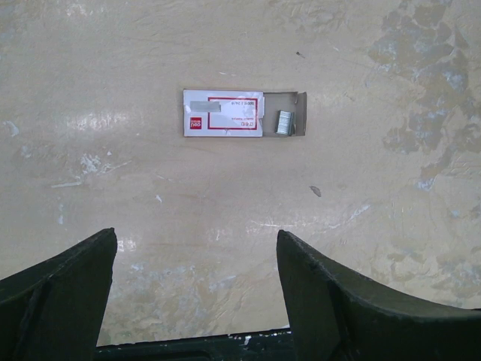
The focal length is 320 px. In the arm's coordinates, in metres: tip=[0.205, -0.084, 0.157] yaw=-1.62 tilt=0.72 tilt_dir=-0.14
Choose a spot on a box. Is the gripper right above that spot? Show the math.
Box: pixel (225, 113)
Going straight down, the gripper lands at: (190, 189)
Error right in the image ≈ 0.030 m
Error up in the image ≈ 0.068 m
Image right, in the arm's axes = (cos(yaw), sin(yaw)) = (cos(-1.62), sin(-1.62)) = (-0.049, -0.999)
Image up, in the arm's axes = (-sin(yaw), cos(yaw)) = (0.999, -0.049)
Move = error right × image right + error up × image up = 0.030 × (-0.049, -0.999) + 0.068 × (0.999, -0.049) = (0.066, -0.033) m
New position = tip + move = (0.205, -0.084) + (0.066, -0.033) = (0.271, -0.117) m
Length of the move = √(0.066² + (-0.033)²) = 0.074 m
Lined up (within 0.02 m)? 0.074 ≥ 0.02, so no
